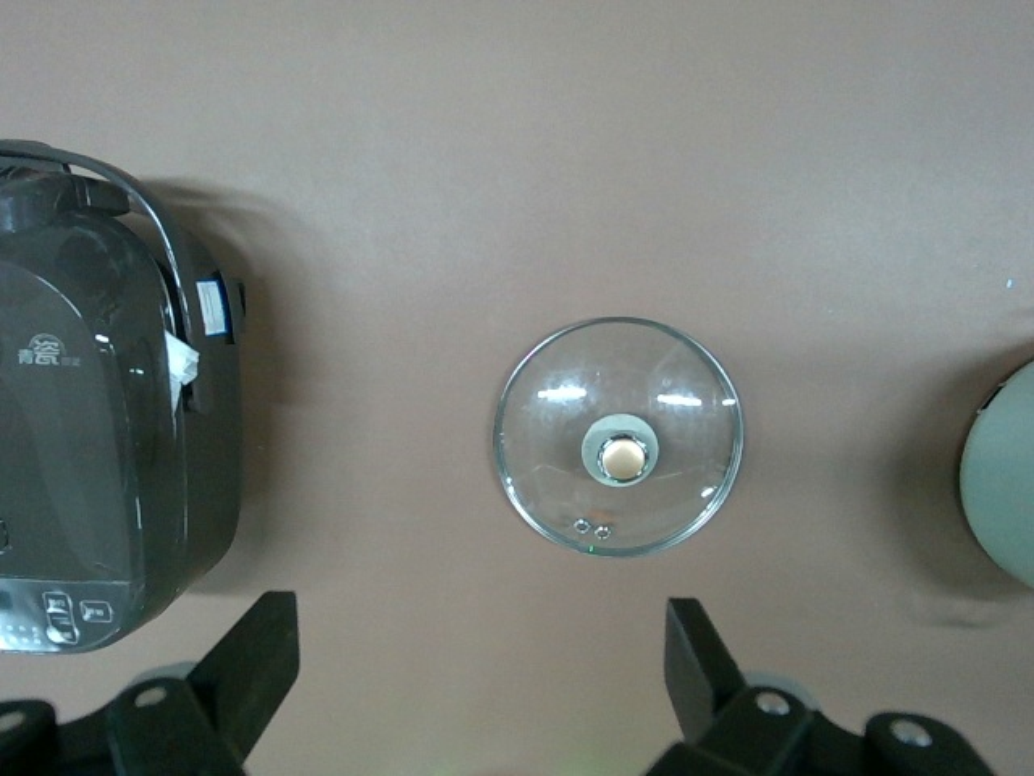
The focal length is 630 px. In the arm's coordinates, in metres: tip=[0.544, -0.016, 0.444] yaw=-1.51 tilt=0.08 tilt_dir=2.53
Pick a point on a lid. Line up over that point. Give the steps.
Lid: pixel (619, 419)
Where the gripper would land: (533, 391)
Offset right in the image: about 0.080 m
Offset up in the image: about -0.024 m
Image right, in the arm's axes = (cos(yaw), sin(yaw)) = (cos(-1.51), sin(-1.51)) = (0.061, -0.998)
Image up, in the arm's axes = (-sin(yaw), cos(yaw)) = (0.998, 0.061)
Move = offset right * image right + offset up * image up = 0.080 * (0.061, -0.998) + (-0.024) * (0.998, 0.061) = (-0.019, -0.081) m
New position = tip + move = (0.544, -0.016) + (-0.019, -0.081) = (0.525, -0.097) m
Length of the move = sqrt((-0.019)^2 + (-0.081)^2) = 0.083 m
Lined up already (within 0.02 m)? 0.083 >= 0.02, so no
